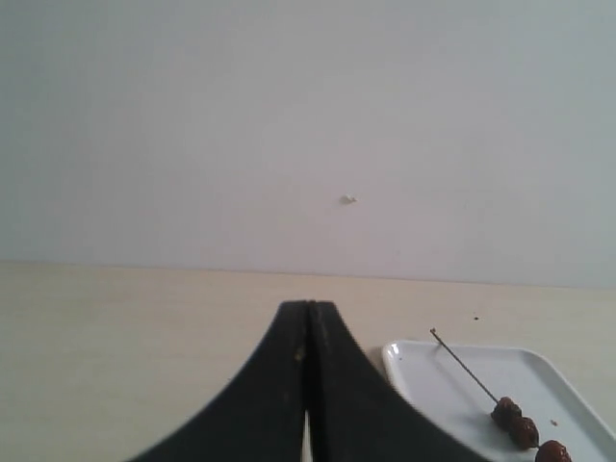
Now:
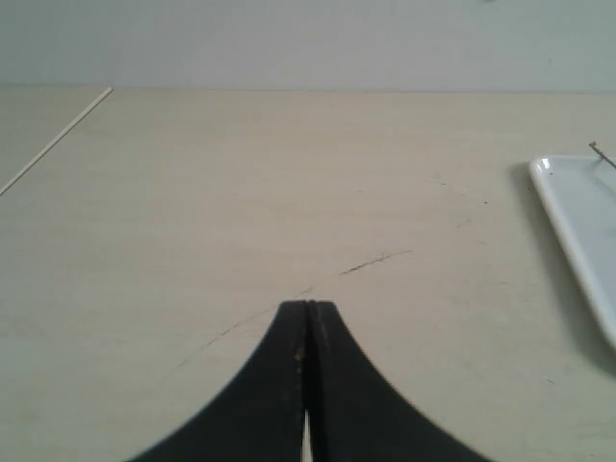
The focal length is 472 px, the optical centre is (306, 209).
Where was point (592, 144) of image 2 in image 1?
[432, 330]
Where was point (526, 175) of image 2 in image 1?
[379, 360]
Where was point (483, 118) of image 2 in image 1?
[345, 303]
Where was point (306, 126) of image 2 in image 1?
[181, 309]
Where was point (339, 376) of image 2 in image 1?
on the gripper
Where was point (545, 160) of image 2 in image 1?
[394, 345]
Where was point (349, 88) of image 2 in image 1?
[227, 270]
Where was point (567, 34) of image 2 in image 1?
[406, 234]
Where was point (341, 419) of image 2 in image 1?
on the gripper
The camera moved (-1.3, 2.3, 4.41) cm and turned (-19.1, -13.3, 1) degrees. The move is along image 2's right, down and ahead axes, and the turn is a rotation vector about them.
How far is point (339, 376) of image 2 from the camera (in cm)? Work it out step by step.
Match in image 1: it moves with the camera, so can't triangulate
Depth by eye ≈ 8.2 cm
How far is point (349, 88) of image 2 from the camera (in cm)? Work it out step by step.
Match in image 1: (227, 270)
Lens distortion: small
With the camera's turn undone = (227, 270) rotated by (19.1, 13.3, -1) degrees = (338, 111)
Disparity in y = 111 − 88 = 23 px
Pixels from centre = 111 − 209 = -98 px
Depth = (focal length × move down − pixels from centre × move ahead) ÷ disparity = (472 × 2.3 − (-98) × 4.41) ÷ 23 = (1085.6 − (-432.18)) ÷ 23 = 1517.78 ÷ 23 = 66.0 cm
